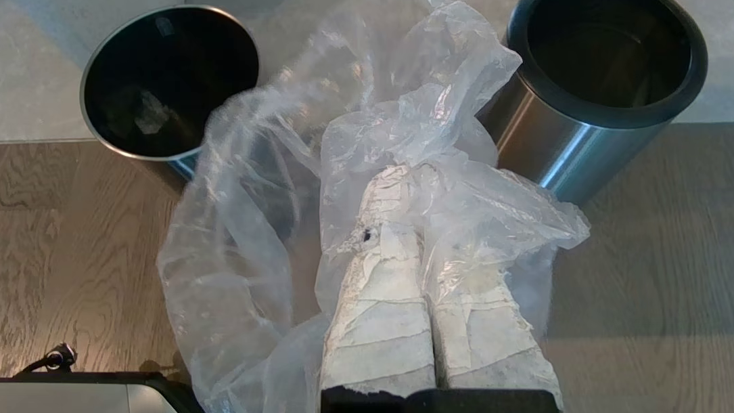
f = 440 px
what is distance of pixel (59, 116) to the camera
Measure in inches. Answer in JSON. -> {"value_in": 32.1}
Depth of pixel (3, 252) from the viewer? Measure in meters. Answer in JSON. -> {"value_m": 0.723}
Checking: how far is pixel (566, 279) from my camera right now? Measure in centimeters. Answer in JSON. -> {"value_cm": 67.2}
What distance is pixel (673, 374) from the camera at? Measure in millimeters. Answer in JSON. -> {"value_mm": 624}
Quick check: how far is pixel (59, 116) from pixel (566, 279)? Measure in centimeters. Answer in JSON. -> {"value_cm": 93.7}
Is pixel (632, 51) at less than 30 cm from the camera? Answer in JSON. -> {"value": false}
